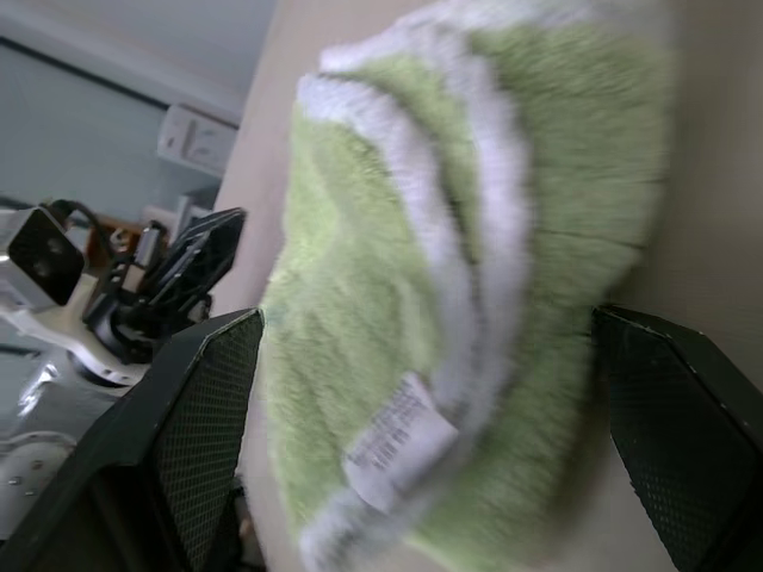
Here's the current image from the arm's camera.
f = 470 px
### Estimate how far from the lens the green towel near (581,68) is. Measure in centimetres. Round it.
8 cm

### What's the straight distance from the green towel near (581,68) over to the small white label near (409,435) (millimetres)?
72 mm

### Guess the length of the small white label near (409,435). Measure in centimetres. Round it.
2 cm

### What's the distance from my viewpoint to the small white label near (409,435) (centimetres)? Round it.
9 cm

